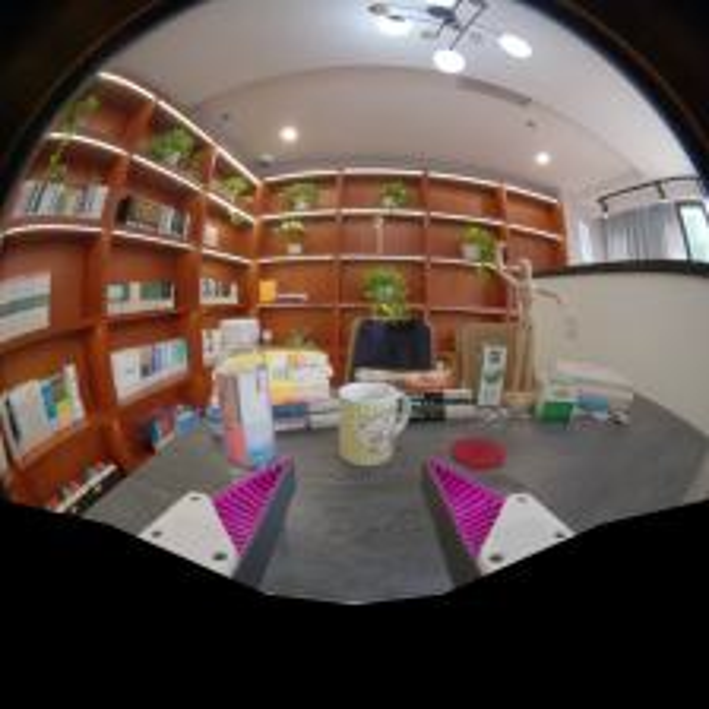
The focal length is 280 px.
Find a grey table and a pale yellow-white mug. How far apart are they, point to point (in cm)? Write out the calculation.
Grey table: at (349, 523), depth ≈ 23.9 cm
Pale yellow-white mug: at (371, 422), depth ≈ 33.8 cm
Gap in the image plane ≈ 8.8 cm
Depth gap = 33.8 − 23.9 = 9.9 cm
Total distance = √(gap in the image plane² + depth gap²) = √(8.8² + 9.9²) = 13.2 cm
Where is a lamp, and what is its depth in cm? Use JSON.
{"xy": [527, 295], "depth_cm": 49.9}
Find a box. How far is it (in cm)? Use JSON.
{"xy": [492, 375], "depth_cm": 54.0}
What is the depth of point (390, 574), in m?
0.17
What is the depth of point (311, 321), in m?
2.77
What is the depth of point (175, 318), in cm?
174.8
